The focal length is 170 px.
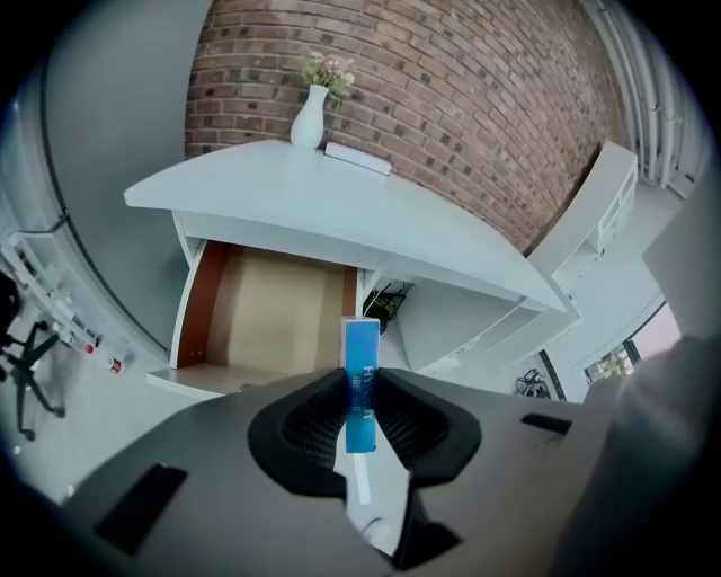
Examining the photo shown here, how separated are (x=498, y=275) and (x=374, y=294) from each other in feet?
2.841

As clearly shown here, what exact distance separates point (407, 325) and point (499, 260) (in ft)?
2.521

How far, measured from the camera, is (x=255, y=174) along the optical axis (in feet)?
0.764

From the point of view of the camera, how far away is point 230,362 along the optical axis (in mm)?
293

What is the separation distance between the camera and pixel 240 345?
31.4 cm

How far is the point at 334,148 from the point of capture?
0.457 meters

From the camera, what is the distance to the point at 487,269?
0.331 meters

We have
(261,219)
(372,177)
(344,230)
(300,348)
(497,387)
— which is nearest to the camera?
(261,219)

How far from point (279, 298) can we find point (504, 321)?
1047 mm

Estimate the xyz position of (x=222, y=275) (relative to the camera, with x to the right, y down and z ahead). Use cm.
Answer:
(-31.8, -3.0, 32.8)

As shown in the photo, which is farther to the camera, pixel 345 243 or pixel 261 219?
pixel 345 243

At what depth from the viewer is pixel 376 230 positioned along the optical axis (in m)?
0.236

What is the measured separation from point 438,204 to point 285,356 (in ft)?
2.276

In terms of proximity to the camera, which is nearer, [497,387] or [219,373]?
[219,373]

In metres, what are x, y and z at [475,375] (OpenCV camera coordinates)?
(0.913, 0.698, 1.129)

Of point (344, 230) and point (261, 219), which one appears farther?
point (344, 230)

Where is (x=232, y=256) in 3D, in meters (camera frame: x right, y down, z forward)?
(-0.307, -0.077, 0.348)

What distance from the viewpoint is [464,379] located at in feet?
3.534

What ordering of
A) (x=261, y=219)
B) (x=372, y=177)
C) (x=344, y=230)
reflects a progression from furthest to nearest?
(x=372, y=177) → (x=344, y=230) → (x=261, y=219)

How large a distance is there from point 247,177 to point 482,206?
1.165 meters

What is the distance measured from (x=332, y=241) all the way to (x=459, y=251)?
26.0 centimetres

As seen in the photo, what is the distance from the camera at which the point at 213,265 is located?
28.3cm

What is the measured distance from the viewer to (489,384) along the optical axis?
1108 mm
